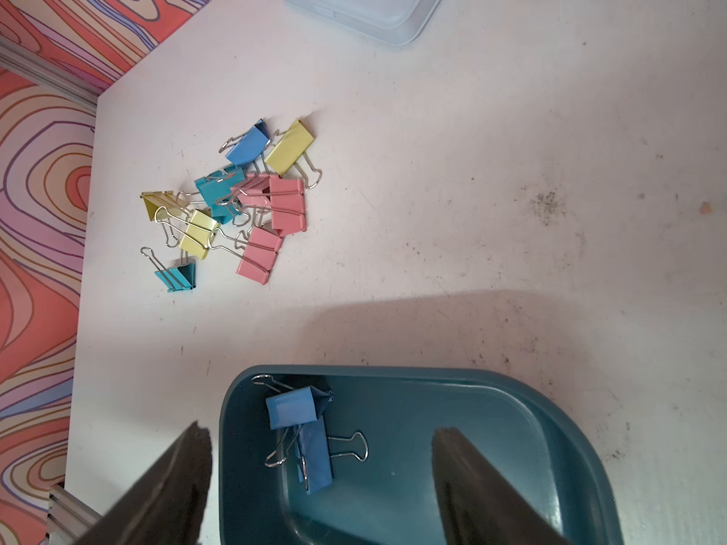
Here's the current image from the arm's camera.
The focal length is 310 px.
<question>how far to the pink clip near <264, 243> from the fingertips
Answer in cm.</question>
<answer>25</answer>
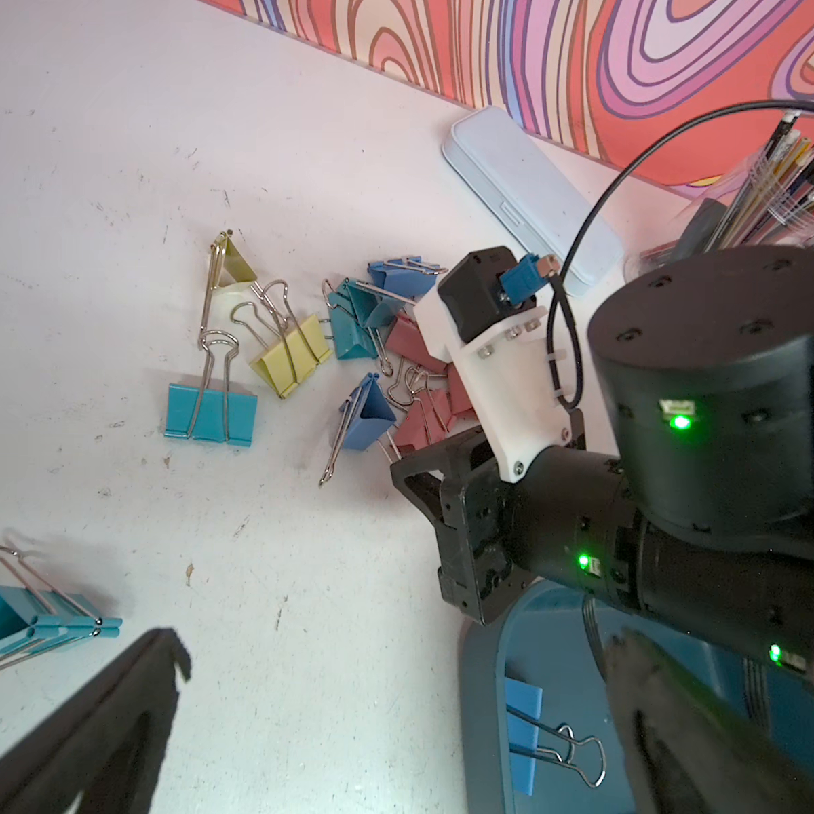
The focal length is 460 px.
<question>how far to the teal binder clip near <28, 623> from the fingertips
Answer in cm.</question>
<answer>18</answer>
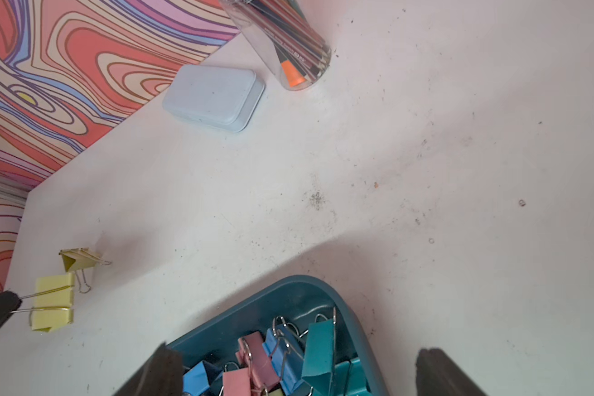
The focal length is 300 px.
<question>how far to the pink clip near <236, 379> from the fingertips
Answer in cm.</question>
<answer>25</answer>
